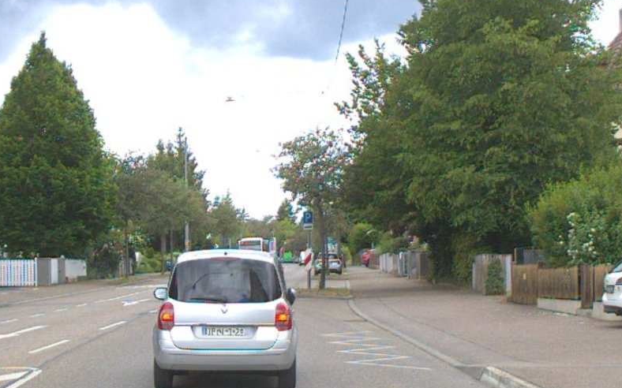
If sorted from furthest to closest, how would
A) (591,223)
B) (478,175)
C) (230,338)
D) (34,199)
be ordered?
(34,199) → (478,175) → (591,223) → (230,338)

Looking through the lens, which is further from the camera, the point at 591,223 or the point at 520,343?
the point at 591,223

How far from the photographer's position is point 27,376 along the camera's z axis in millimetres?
16295

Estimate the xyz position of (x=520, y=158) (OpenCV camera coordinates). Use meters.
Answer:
(6.50, -1.05, 40.14)

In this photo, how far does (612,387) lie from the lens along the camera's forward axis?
13354mm

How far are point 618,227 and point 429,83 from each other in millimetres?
15942

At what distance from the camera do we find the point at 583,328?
78.1ft

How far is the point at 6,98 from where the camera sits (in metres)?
66.5

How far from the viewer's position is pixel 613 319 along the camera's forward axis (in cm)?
2604

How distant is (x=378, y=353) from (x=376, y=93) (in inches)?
1086

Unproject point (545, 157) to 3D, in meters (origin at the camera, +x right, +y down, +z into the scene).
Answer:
(7.25, -1.06, 39.92)

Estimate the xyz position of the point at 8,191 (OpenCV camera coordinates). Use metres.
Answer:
(-15.29, -0.14, 63.77)

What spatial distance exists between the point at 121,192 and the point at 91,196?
2.05 metres

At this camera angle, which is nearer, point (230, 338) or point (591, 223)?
point (230, 338)

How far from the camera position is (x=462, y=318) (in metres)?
28.5

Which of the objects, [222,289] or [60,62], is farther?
[60,62]

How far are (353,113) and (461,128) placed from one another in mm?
5407

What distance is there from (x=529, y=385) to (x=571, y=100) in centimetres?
2679

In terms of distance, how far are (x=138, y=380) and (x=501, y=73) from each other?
29788mm

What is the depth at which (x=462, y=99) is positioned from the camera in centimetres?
4250

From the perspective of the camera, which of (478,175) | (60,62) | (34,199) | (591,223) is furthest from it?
(60,62)

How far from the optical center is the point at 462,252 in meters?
42.7

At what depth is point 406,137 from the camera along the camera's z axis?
140 ft
